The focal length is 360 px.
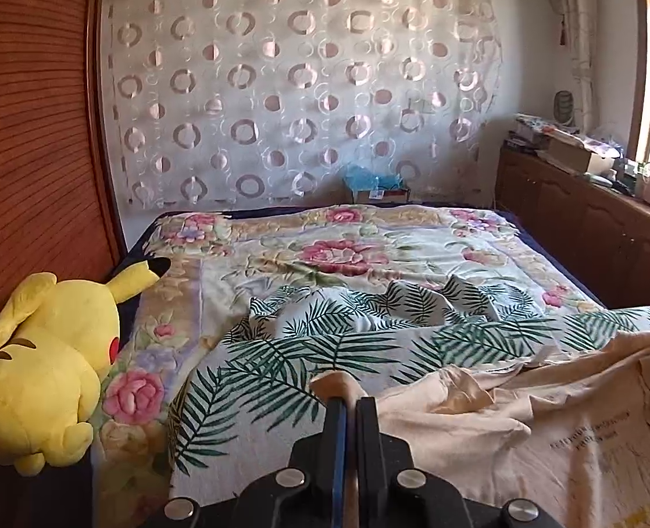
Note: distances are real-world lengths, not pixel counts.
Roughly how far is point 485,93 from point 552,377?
6.745 feet

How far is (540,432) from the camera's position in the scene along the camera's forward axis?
0.205 meters

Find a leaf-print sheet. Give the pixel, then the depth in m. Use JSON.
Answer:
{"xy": [302, 348], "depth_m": 0.313}

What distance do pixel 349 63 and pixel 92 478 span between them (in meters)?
1.960

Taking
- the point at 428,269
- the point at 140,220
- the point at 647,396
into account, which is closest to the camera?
the point at 647,396

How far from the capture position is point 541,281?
955 millimetres

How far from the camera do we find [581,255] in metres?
1.404

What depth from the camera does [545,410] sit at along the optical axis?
0.213 metres

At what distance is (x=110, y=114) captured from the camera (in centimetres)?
158.8

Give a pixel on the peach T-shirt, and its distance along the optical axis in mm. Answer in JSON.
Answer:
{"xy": [622, 452], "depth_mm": 177}

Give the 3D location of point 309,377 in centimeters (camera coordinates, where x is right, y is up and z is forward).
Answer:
(-1.4, -9.2, 28.3)

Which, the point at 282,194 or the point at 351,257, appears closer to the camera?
the point at 351,257

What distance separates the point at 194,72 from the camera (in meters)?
1.591

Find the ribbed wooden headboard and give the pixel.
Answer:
[12,134]

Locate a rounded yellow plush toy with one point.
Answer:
[40, 373]

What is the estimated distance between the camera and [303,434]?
9.21 inches

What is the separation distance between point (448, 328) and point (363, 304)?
1.544 feet

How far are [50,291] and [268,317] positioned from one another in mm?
411

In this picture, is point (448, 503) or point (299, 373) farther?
point (299, 373)

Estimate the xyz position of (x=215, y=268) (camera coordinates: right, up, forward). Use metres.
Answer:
(-0.311, -0.006, 0.997)

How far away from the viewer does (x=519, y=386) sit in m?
0.234

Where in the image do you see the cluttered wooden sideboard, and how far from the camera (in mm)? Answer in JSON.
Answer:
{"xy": [622, 232], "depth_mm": 1148}
